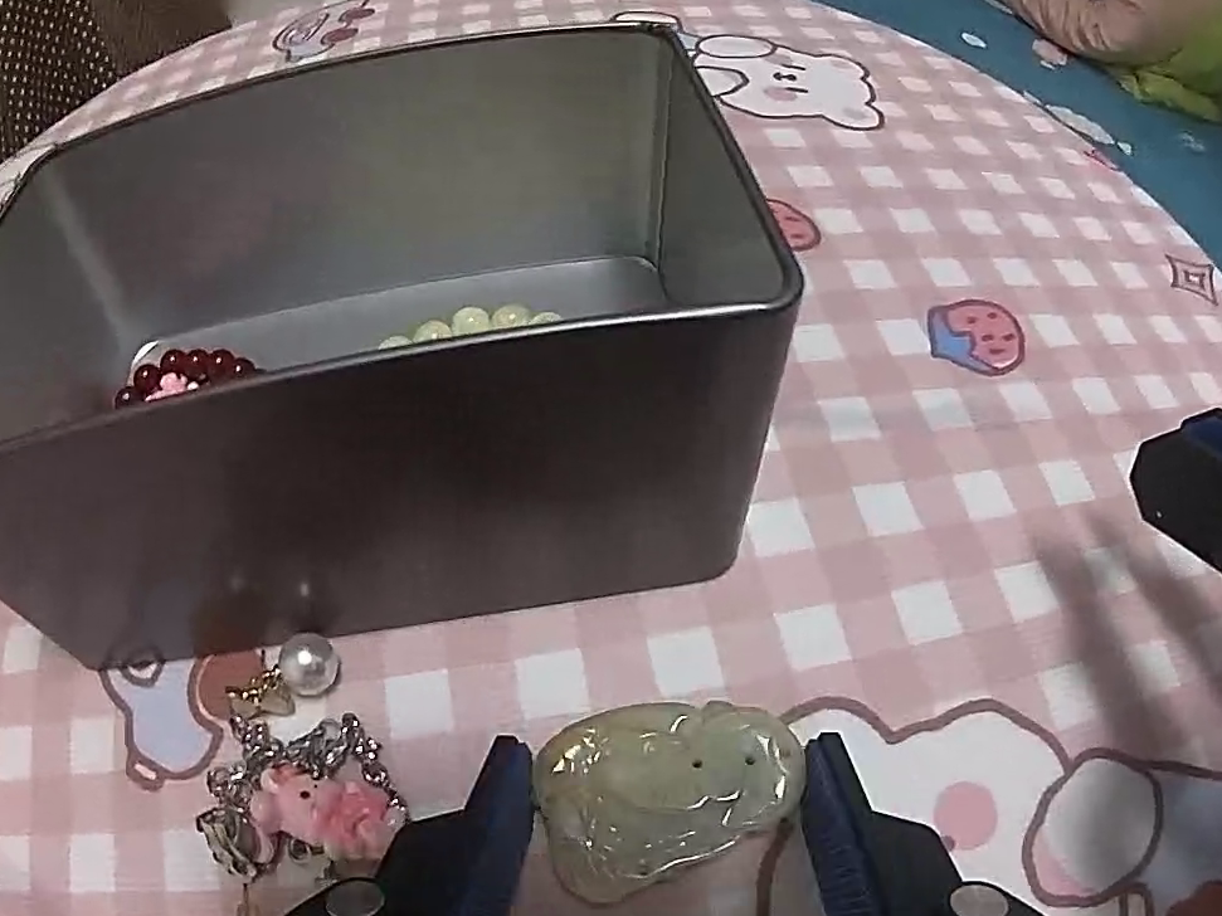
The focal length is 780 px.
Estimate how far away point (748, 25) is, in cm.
28.2
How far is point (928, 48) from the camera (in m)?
0.29
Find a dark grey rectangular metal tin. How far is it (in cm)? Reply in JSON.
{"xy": [369, 500], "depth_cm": 10.5}
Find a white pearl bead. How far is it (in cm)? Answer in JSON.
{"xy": [312, 666], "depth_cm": 12.9}
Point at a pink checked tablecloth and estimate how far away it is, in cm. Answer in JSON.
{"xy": [923, 424], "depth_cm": 17.3}
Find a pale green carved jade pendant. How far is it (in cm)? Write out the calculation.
Pixel: (671, 798)
Edges: (632, 706), (703, 863)
Size in the image = sqrt((703 - 632)**2 + (863 - 706)**2) = 172 px
Physical size ~ 2.9 cm
Depth = focal length * physical size / size in the image = 780 * 2.9 / 172 = 13.2 cm
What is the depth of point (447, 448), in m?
0.10
